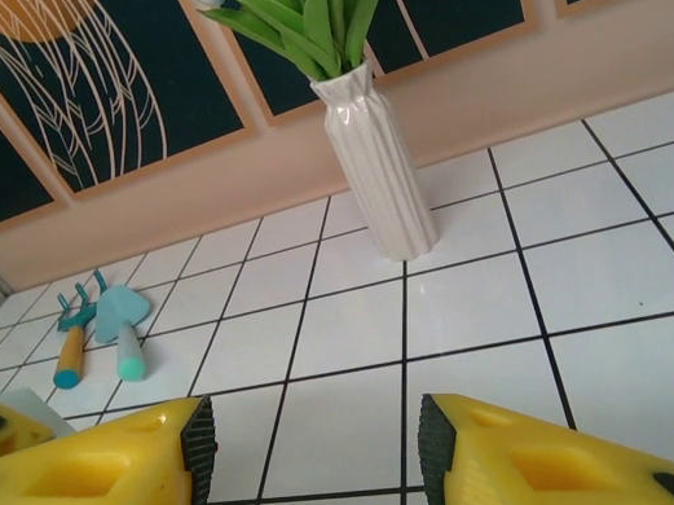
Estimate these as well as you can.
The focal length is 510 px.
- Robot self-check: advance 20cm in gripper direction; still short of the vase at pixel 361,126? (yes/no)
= yes
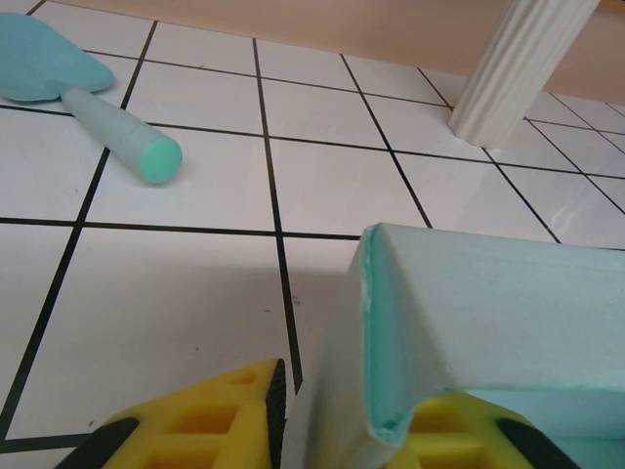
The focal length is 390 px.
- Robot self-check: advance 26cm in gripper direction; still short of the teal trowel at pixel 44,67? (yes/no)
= no
